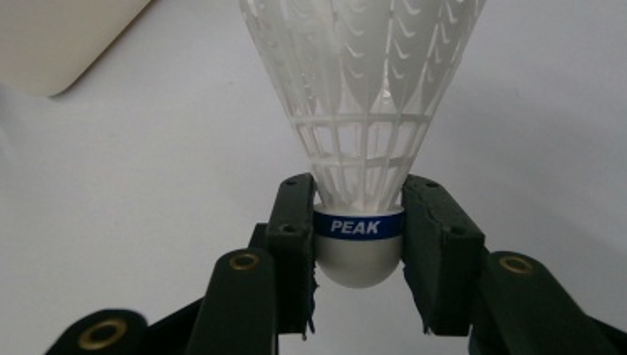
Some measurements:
true distance the point at (39, 190) to the white plastic shuttlecock @ (361, 82)	311 mm.
the point at (208, 51) ↔ the point at (88, 270) distance	177 mm.
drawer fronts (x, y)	Not in view.
the point at (155, 121) z distance from camera	270 mm.
